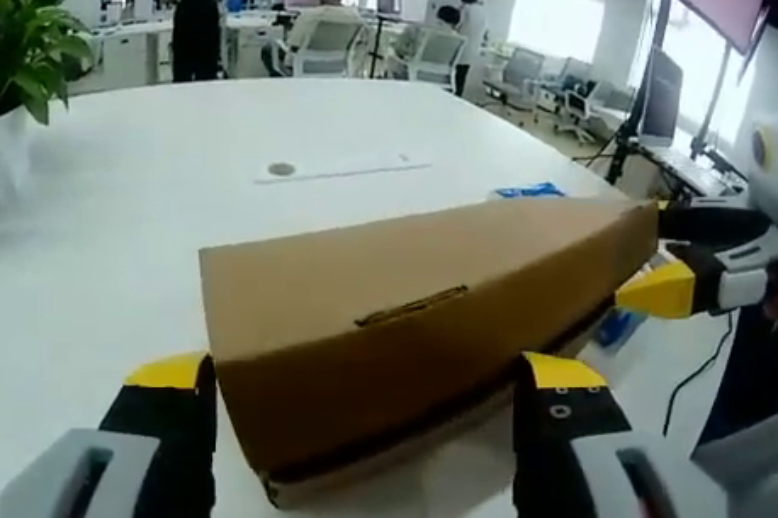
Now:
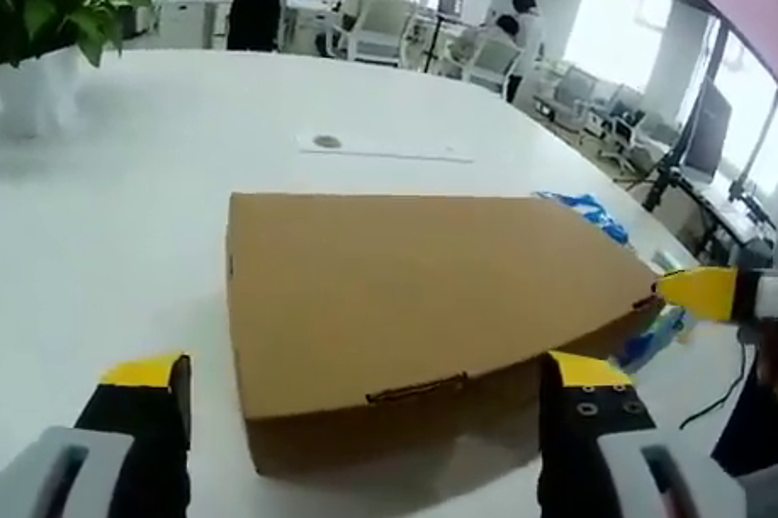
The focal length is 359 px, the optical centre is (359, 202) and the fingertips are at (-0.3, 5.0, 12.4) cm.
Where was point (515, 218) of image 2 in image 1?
[475, 226]
